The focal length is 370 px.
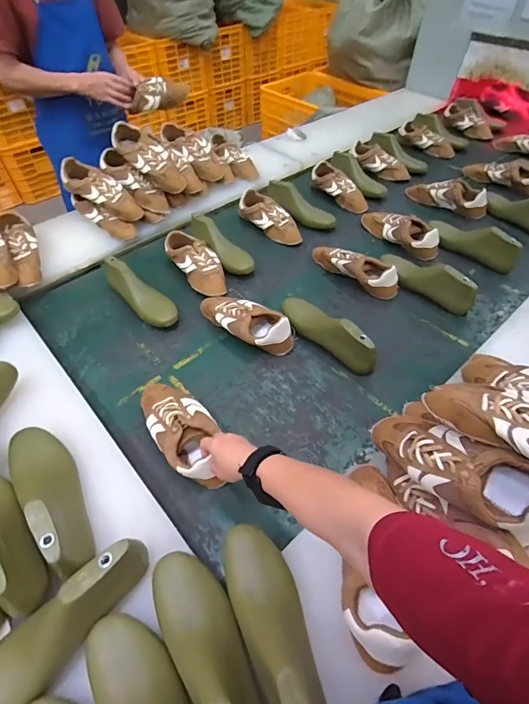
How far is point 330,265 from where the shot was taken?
982mm

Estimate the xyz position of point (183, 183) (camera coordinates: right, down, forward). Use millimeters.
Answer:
(-228, -476, 1048)

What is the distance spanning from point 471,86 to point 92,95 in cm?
163.5

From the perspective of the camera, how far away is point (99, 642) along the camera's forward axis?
0.44m

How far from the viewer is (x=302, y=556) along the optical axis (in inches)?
20.55

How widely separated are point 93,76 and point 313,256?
0.94 meters

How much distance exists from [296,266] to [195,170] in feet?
1.50

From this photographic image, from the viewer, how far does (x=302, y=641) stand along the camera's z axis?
1.484 ft

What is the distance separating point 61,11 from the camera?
1138mm

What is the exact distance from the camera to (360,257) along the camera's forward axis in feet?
3.00

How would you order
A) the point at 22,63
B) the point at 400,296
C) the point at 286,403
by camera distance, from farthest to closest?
1. the point at 22,63
2. the point at 400,296
3. the point at 286,403

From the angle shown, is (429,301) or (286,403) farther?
(429,301)

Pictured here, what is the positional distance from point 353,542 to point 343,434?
1.253 ft

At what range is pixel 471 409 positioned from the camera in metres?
0.48

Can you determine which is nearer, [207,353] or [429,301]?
[207,353]

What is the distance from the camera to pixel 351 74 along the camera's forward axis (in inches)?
77.45

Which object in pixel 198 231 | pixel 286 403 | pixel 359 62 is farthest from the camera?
pixel 359 62

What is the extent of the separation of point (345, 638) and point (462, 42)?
217.3 cm

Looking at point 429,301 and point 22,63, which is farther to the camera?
point 22,63

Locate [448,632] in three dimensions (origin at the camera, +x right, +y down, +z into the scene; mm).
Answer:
(114, 173, 229)

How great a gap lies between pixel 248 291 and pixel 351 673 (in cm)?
76.3

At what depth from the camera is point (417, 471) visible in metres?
0.52

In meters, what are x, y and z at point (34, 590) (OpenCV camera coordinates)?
(-0.291, 0.302, 0.469)
